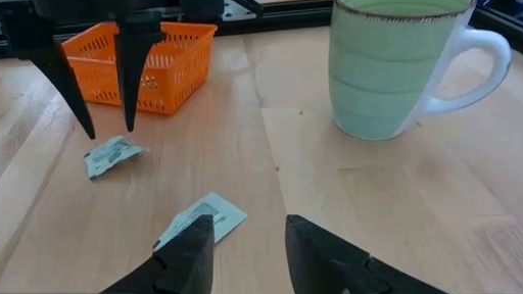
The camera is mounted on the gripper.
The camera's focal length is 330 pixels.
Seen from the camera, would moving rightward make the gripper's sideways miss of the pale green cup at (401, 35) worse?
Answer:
No
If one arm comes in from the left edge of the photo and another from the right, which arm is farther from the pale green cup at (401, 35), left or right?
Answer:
Left
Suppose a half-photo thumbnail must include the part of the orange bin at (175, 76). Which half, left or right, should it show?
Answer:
Left
